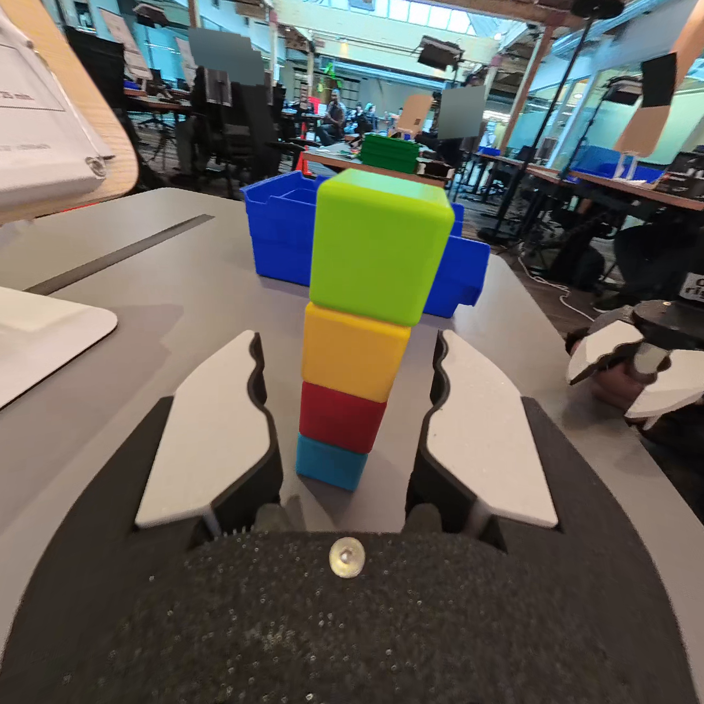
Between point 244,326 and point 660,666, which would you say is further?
point 244,326

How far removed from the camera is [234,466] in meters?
0.07

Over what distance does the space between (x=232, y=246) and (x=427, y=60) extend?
102.10 inches

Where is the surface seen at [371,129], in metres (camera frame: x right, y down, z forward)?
(0.321, -3.579, 4.745)

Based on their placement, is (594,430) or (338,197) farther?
(594,430)

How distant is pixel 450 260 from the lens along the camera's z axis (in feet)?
1.08

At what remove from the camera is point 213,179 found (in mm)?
3515

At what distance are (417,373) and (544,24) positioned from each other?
25.085ft

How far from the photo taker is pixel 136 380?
0.751ft

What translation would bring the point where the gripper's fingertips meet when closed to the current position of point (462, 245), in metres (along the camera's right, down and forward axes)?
(0.120, -0.105, 0.173)

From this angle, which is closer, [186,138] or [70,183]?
[70,183]

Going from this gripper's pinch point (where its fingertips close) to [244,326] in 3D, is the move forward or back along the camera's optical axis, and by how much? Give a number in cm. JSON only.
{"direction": "forward", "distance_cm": 16.2}

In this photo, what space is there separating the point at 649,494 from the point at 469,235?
3.88 meters

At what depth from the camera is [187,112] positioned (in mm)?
2768

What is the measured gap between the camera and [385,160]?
1508mm

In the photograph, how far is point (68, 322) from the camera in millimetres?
261

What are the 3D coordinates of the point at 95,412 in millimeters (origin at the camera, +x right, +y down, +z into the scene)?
(-176, 41, 203)

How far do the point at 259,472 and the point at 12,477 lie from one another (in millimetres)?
196

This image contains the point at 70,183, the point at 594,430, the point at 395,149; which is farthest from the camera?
the point at 395,149

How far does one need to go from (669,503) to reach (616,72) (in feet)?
24.29

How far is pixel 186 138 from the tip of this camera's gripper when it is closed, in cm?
393.0

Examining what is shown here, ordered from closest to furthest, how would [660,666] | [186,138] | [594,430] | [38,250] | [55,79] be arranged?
[660,666] < [55,79] < [594,430] < [38,250] < [186,138]

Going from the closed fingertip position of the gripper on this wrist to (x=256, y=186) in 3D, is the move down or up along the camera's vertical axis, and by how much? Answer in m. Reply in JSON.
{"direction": "up", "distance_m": 0.192}

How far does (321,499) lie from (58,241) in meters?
0.47

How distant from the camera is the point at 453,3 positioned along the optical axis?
4.88m

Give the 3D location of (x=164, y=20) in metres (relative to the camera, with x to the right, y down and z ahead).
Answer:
(-1.853, -3.273, 2.918)

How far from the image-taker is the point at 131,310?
0.30 meters
